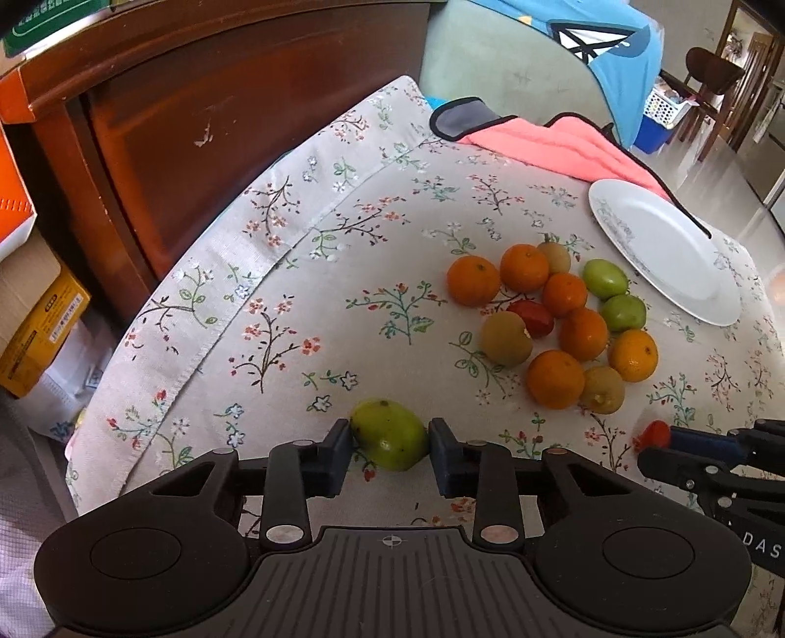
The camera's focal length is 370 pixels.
**Question:** The orange near (554,375) or the green fruit near (391,435): which one is farther away from the camera?
**Answer:** The orange

**Question:** I'm about to grab the green fruit near (391,435). How wide is it?
**Answer:** Approximately 1.0 inches

**Question:** I'd like to know the distance between the floral cloth near (312,302) and the green fruit near (391,435).
**Answer:** Approximately 4.3 inches

